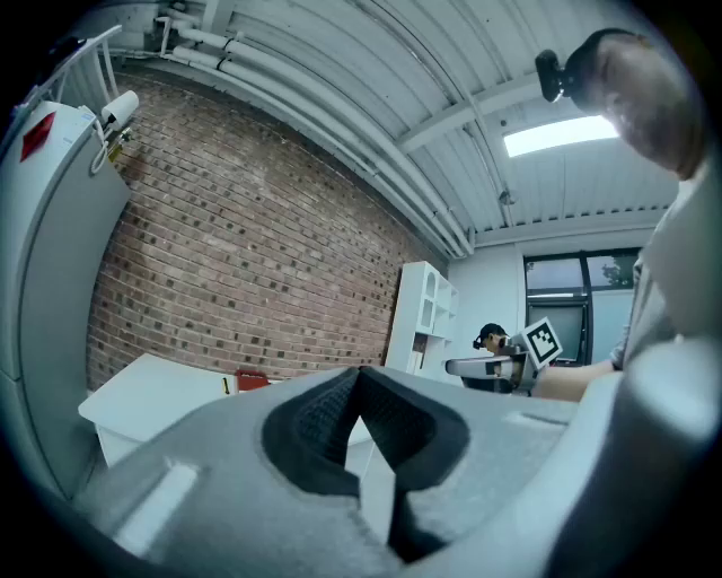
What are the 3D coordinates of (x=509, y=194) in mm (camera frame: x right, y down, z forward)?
(1468, -920, 1246)

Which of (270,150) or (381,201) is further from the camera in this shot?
(381,201)

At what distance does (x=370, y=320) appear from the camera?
1493 millimetres

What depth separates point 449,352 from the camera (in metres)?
2.08

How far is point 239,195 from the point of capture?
82.5 centimetres

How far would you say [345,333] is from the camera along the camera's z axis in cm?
131.8

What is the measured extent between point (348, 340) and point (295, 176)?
130.2 centimetres

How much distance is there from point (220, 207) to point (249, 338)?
30.76 inches

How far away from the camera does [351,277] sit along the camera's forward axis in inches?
53.70

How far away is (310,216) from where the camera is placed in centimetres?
113.9

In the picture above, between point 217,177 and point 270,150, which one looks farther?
point 270,150

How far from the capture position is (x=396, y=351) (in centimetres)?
147.2

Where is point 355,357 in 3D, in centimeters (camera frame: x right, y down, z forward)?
(-4.2, 59.0, 137.7)

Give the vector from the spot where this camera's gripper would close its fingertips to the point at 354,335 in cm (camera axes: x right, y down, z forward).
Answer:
(-5.9, 34.7, 126.7)

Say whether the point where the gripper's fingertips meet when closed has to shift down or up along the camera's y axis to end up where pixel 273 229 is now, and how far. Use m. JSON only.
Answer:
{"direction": "up", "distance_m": 0.416}

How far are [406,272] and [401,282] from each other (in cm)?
11.6

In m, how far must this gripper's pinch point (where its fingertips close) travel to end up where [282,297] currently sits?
1.03

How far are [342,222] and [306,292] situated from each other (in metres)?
0.63

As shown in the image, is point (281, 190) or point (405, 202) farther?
point (405, 202)

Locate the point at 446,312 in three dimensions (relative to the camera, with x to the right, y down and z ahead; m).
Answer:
(1.005, 0.292, 1.879)

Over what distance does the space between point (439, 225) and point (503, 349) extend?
1.92 metres

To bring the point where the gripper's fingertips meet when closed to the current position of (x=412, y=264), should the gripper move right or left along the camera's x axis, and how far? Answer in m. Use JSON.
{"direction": "right", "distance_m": 0.503}

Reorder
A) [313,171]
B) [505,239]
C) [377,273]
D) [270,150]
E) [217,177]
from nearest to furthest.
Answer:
[217,177], [270,150], [313,171], [377,273], [505,239]

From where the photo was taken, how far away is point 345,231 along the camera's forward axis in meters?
1.33

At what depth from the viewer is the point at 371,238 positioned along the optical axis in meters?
1.52

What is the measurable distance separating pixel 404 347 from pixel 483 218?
2.10m

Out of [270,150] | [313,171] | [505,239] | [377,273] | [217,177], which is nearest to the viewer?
[217,177]
